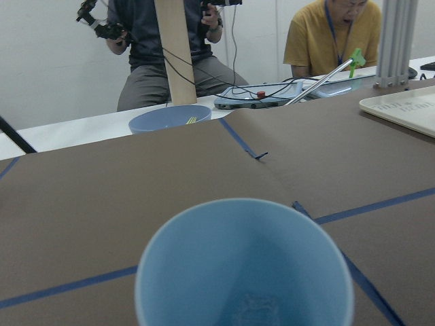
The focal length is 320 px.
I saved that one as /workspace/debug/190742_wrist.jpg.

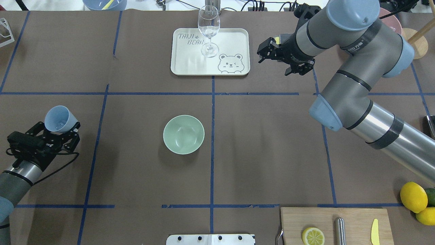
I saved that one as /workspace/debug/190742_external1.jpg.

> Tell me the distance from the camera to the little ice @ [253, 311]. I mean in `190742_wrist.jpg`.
8.2 inches
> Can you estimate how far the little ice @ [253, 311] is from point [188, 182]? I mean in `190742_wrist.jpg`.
9.3 inches
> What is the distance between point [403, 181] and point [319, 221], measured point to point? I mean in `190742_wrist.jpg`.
4.9 inches
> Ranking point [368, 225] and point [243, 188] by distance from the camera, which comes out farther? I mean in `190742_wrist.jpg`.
point [243, 188]
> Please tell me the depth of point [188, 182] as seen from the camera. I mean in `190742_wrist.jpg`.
16.7 inches
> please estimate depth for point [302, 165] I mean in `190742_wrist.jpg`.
16.8 inches
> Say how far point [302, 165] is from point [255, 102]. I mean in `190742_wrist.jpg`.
24.8 inches
